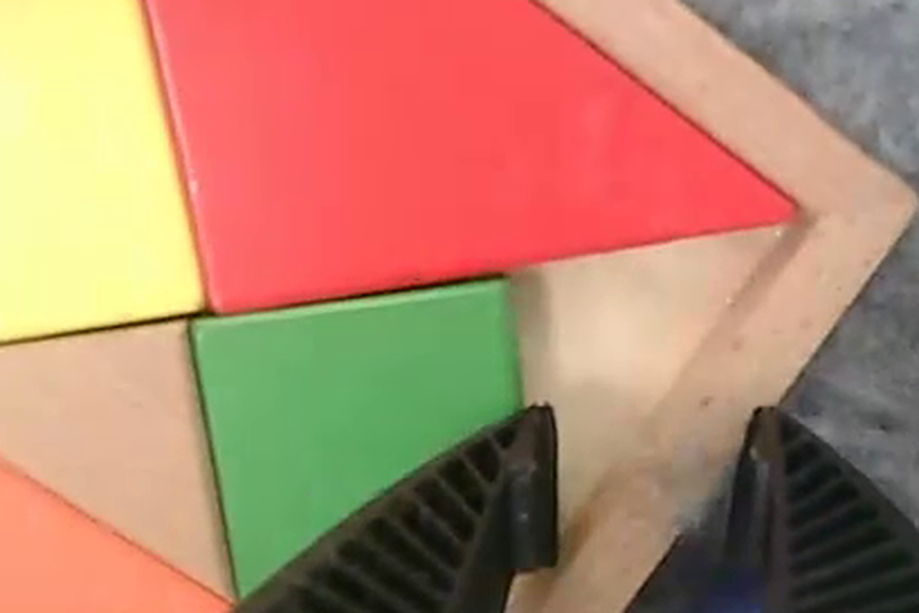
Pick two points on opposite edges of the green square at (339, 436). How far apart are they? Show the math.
Actual size ≈ 3.6 cm
Opposite edges: (213, 459), (522, 403)
Size in the image = √((522 − 213)² + (459 − 403)²) = 314 px
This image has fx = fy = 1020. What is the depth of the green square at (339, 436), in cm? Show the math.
Depth = focal length × actual size / size in the image = 1020 × 3.6 / 314 = 11.7 cm
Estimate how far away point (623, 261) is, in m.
0.130
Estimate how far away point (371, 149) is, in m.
0.115
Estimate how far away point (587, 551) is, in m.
0.128
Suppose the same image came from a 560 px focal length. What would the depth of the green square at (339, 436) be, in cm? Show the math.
Depth = focal length × actual size / size in the image = 560 × 3.6 / 314 = 6.4 cm
